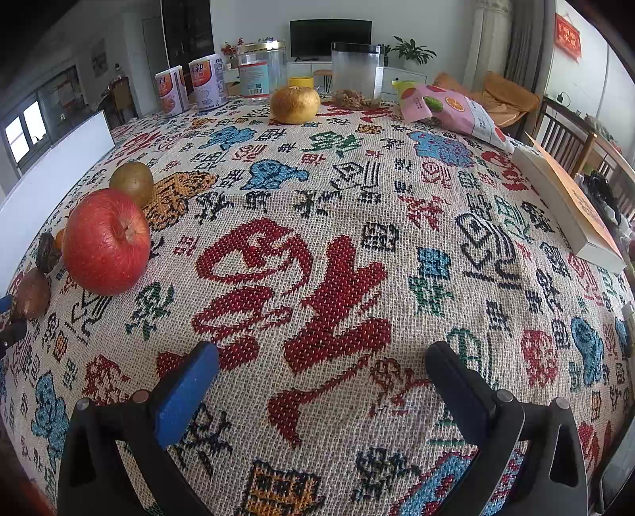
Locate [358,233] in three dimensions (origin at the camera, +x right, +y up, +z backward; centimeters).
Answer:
(2.4, 2.6, -15.7)

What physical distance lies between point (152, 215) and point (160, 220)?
0.01 meters

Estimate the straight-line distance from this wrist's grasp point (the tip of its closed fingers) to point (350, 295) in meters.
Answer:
0.03

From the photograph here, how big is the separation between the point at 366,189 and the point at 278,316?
125 millimetres

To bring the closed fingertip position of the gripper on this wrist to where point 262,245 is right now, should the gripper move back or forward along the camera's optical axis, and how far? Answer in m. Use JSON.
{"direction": "forward", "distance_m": 0.023}

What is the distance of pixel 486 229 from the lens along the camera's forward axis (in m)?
0.15

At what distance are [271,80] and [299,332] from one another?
0.43m

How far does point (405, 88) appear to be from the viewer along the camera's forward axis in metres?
0.29

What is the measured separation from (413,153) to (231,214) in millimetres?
197

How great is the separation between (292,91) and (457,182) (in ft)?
0.73

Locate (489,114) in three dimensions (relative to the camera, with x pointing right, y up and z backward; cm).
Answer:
(108.3, 102.4, -104.0)

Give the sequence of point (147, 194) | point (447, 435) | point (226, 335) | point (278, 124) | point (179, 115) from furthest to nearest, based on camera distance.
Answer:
point (179, 115)
point (278, 124)
point (147, 194)
point (226, 335)
point (447, 435)

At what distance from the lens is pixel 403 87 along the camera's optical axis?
0.30 m

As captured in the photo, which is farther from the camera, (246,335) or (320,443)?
(246,335)

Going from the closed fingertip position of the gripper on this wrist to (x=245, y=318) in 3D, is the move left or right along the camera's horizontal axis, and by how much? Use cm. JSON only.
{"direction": "left", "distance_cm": 4.1}

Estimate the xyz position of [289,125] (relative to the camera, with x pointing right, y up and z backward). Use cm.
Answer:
(-4.2, 19.5, -27.9)

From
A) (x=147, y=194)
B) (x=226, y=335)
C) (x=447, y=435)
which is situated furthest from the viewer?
(x=147, y=194)

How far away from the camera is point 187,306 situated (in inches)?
4.92

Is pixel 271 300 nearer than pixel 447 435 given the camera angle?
No

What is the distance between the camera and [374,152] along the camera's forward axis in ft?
0.74

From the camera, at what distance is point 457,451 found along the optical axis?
7.8 centimetres

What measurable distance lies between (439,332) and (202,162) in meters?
0.27

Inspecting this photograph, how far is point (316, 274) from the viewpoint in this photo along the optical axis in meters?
0.14

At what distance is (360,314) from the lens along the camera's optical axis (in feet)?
0.40

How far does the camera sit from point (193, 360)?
0.279ft

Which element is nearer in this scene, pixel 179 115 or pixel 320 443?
pixel 320 443

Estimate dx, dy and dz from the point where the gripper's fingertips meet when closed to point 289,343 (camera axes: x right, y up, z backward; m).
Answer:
(-0.016, 0.003, 0.015)
